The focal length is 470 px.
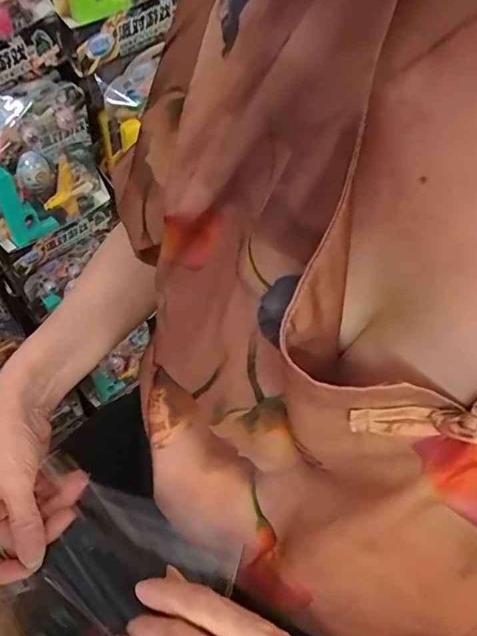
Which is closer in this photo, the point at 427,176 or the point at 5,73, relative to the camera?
the point at 427,176

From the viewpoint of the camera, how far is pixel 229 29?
7.46 inches

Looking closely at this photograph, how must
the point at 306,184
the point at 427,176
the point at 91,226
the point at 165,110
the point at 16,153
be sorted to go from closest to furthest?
the point at 427,176
the point at 306,184
the point at 165,110
the point at 16,153
the point at 91,226

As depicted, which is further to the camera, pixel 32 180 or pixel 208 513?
pixel 32 180

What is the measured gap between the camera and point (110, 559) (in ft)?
0.925

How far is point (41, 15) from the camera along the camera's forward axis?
0.423m

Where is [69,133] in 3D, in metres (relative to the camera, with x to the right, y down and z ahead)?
(-0.190, -0.197, 0.499)

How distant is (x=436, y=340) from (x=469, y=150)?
0.061 metres

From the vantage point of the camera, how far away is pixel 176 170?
223 mm

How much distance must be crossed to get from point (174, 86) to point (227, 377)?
15.6 cm

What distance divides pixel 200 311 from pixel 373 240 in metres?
0.100

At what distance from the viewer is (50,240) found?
1.774ft

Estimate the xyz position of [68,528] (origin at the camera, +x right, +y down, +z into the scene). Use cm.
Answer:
(-11.7, 14.5, 28.8)

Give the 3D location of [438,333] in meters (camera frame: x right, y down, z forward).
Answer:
(0.065, 0.007, 0.178)

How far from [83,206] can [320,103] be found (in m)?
0.459

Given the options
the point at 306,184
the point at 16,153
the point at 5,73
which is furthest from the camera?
the point at 16,153

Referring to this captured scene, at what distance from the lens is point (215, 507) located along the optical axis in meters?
0.281

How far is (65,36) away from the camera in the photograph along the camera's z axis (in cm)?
43.1

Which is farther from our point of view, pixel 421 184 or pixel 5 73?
pixel 5 73

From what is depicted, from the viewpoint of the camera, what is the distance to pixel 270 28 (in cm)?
19.1

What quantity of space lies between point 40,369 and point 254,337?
185 mm

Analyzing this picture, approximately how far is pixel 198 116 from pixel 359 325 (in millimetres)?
112

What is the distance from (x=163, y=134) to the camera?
0.267 metres
